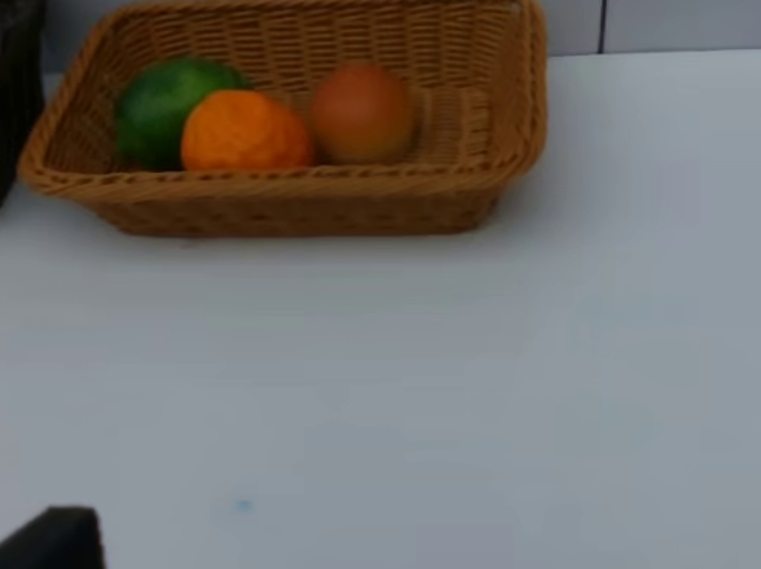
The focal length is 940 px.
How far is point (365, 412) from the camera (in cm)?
46.4
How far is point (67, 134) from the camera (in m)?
0.55
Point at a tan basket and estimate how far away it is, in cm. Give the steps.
Pixel: (294, 202)
Opposite edges: (37, 125), (546, 107)
Span in pixels = √((546 − 37)² + (125 − 107)²) = 509 px
Physical span ≈ 28.6 cm
Depth = focal length × physical span / span in pixels = 940 × 28.6 / 509 = 52.8 cm
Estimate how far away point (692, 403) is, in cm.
45.0
